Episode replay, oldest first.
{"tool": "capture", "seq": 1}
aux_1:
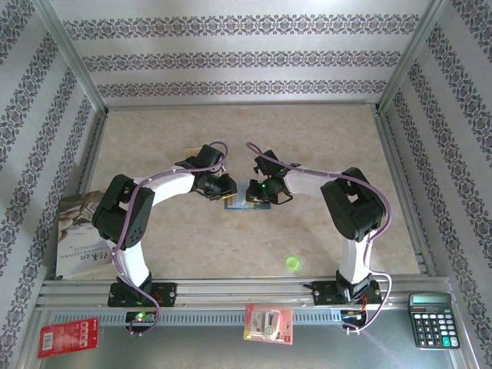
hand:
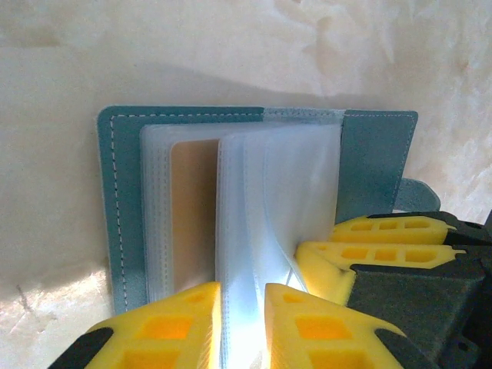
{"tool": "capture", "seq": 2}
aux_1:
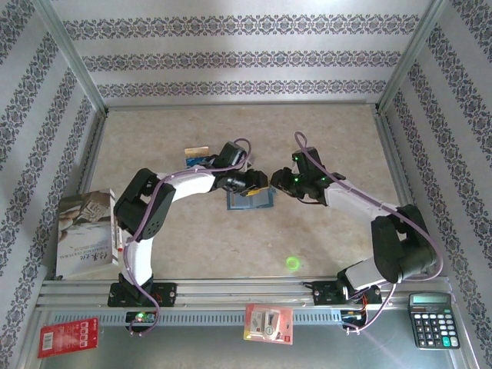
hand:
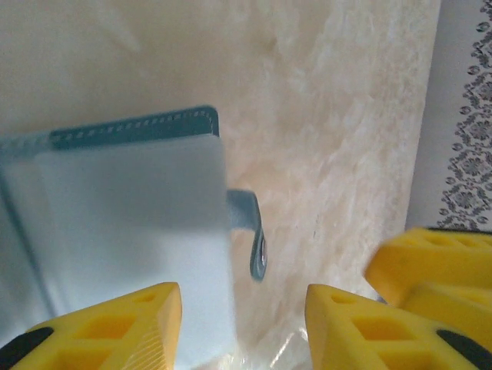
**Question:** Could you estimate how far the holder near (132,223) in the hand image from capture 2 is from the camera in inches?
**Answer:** About 4.2 inches.

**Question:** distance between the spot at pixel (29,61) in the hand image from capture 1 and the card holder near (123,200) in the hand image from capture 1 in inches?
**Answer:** About 1.7 inches.

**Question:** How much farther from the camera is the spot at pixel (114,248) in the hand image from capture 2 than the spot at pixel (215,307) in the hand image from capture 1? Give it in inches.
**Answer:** 1.0 inches.

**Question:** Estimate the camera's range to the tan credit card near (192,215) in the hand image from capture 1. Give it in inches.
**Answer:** About 3.7 inches.

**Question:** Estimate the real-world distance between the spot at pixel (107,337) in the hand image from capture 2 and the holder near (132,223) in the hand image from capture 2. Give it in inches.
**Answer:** About 1.7 inches.

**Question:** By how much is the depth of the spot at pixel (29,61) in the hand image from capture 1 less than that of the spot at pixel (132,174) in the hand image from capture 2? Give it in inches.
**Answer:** 1.0 inches.

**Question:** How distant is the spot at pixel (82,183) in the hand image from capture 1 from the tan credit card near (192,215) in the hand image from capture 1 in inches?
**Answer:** About 1.4 inches.

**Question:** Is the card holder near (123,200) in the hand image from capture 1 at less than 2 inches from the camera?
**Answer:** No.

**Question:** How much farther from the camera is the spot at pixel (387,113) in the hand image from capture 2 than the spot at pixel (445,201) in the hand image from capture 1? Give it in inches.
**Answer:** 3.6 inches.

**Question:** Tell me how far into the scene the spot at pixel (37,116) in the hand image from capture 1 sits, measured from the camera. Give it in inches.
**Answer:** About 3.2 inches.

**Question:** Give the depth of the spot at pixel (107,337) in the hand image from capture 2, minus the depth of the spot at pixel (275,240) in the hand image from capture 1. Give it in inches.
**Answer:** -1.8 inches.

